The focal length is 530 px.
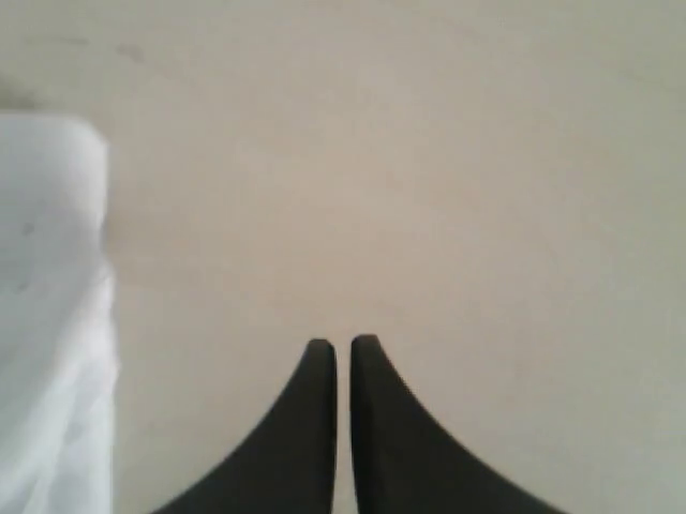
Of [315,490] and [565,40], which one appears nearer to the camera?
[315,490]

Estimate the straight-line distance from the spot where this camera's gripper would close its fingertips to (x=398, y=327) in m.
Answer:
0.028

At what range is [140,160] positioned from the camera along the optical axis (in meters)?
0.132

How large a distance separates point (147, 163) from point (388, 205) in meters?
0.062

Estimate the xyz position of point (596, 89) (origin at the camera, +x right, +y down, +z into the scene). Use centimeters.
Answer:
(7.2, -4.2, 15.1)

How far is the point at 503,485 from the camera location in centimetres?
6.5

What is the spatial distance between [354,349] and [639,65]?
0.393 feet

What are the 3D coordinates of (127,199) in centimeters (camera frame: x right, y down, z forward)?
(-5.3, -0.9, 13.2)

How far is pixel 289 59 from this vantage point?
139mm

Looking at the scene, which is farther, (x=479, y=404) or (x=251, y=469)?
(x=479, y=404)

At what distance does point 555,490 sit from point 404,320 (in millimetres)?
69

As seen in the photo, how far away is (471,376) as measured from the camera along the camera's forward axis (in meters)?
0.143

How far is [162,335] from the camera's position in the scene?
135mm

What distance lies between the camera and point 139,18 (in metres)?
0.131

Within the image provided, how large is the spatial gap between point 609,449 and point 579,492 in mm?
16

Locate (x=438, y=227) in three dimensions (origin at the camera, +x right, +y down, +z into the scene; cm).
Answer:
(2.6, -0.2, 14.1)

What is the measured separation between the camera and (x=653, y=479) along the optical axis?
0.168 m

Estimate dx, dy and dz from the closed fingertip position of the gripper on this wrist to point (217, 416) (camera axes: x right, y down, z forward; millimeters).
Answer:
(-33, 12, 13)

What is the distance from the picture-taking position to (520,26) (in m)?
0.147

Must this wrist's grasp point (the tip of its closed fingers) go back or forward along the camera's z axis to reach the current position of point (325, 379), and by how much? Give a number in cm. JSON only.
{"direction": "back", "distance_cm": 2.5}

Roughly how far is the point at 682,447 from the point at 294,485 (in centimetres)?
16.1

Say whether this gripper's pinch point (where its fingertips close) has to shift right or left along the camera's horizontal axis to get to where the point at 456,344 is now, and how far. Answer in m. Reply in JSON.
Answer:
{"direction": "right", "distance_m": 0.029}

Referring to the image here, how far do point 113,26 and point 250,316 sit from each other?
0.079 meters

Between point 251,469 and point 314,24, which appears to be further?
point 314,24

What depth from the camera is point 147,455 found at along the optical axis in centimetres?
13.2
